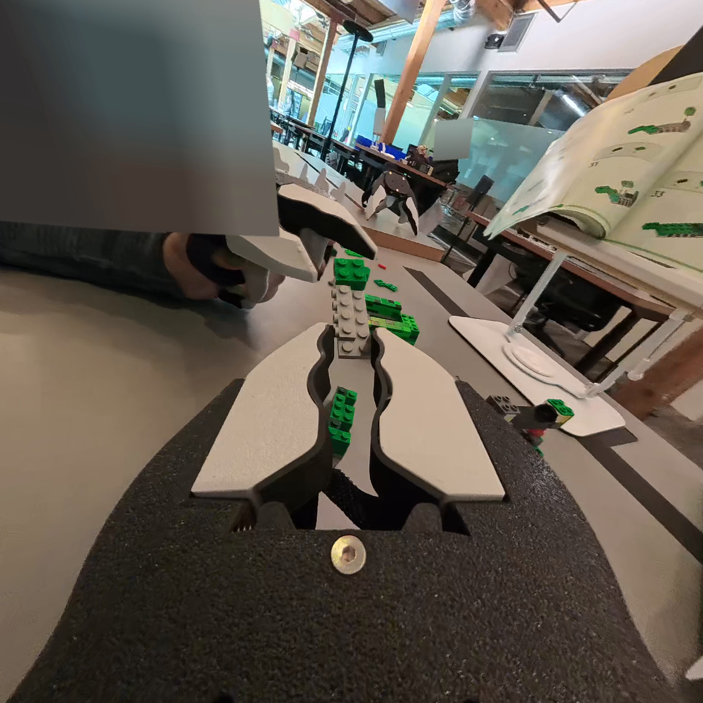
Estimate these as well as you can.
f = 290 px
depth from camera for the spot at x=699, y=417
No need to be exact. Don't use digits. Two thousand five hundred eighteen millimetres.
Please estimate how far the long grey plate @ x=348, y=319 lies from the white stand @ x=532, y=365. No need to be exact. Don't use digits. Three hundred sixty-two millimetres.
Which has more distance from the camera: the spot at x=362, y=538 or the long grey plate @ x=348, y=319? The long grey plate @ x=348, y=319.
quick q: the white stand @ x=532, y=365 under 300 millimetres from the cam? No.
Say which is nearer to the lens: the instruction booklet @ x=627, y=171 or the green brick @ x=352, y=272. The green brick.
